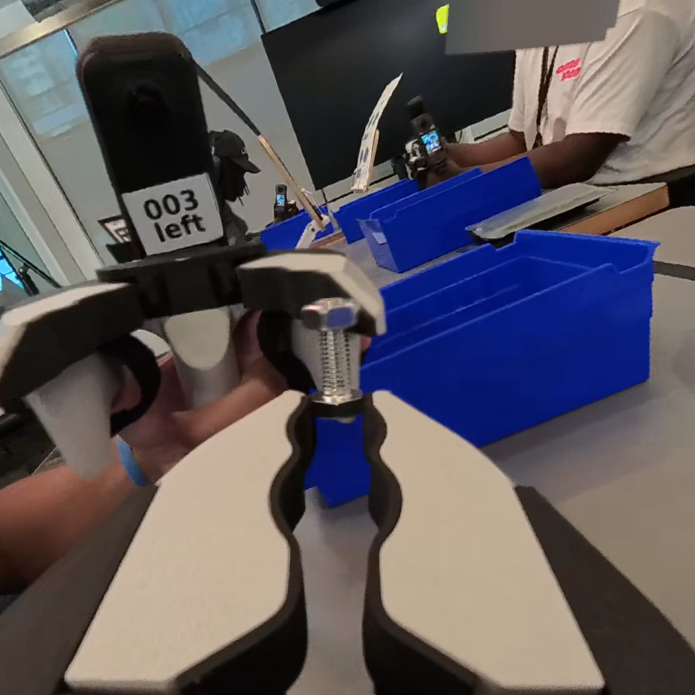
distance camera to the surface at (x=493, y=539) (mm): 79
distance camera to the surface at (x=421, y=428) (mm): 109
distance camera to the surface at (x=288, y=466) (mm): 96
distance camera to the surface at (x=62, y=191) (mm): 4916
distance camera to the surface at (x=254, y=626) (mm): 63
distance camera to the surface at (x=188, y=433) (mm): 227
